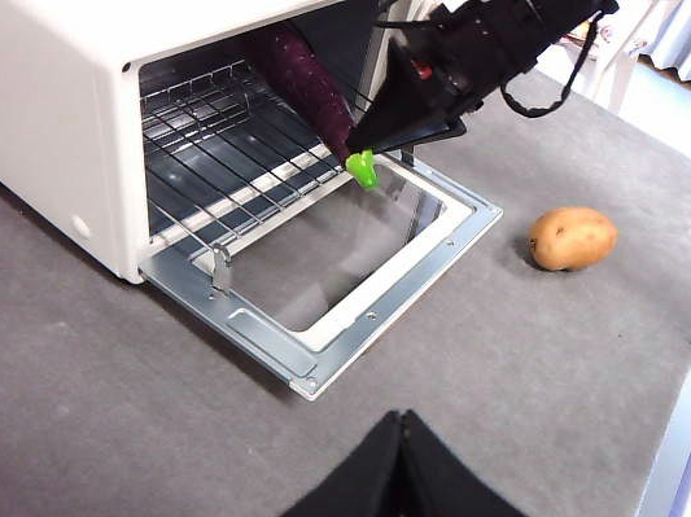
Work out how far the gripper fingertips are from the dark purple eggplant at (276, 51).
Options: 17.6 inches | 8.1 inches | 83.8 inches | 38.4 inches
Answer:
17.6 inches
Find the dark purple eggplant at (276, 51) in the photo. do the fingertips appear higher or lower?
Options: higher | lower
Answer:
lower
